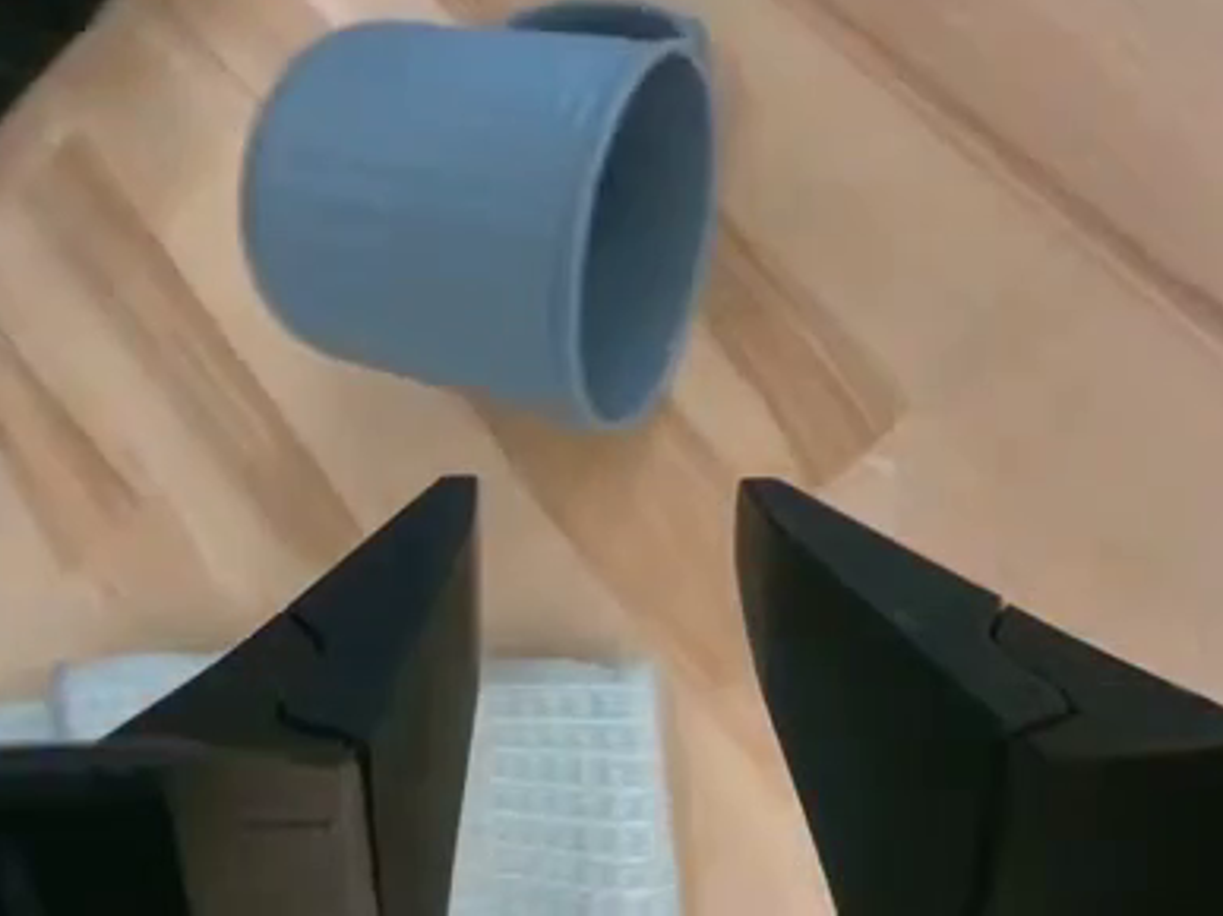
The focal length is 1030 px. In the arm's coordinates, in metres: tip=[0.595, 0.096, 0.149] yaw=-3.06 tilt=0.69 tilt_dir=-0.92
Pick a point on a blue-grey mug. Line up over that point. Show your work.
Blue-grey mug: at (481, 206)
Where the gripper would land: (833, 540)
Gap right in the image: about -0.050 m
Gap up in the image: about 0.062 m
Image right, in the arm's axes = (cos(yaw), sin(yaw)) = (cos(-3.06), sin(-3.06)) = (-0.997, -0.082)
Image up, in the arm's axes = (-sin(yaw), cos(yaw)) = (0.082, -0.997)
Move = gap right * image right + gap up * image up = -0.050 * (-0.997, -0.082) + 0.062 * (0.082, -0.997) = (0.055, -0.058) m
Goal = tip + move = (0.595, 0.096) + (0.055, -0.058) = (0.650, 0.038) m
Distance to move = sqrt(0.055^2 + (-0.058)^2) = 0.080 m
Lined up before the move (within 0.02 m)? 0.080 >= 0.02, so no
